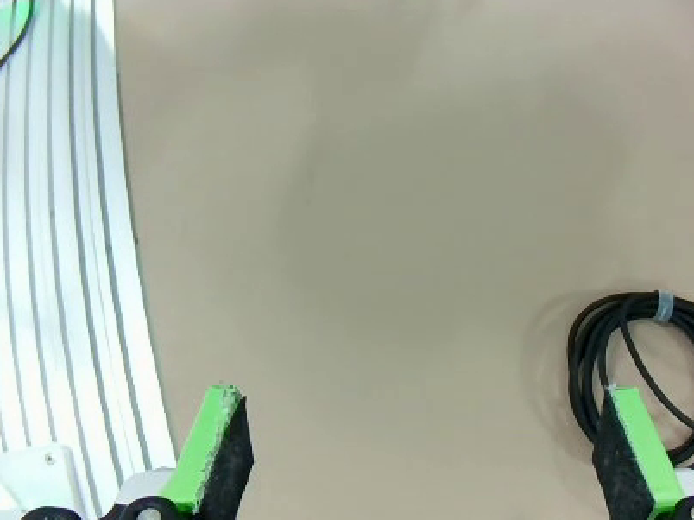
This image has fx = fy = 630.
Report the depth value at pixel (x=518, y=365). 0.382 m
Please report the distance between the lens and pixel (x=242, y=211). 0.428 m
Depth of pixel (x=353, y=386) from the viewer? 0.385 m
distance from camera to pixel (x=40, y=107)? 0.647 m
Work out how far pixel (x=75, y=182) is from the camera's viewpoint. 0.611 m
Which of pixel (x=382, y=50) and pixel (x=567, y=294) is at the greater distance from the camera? pixel (x=382, y=50)
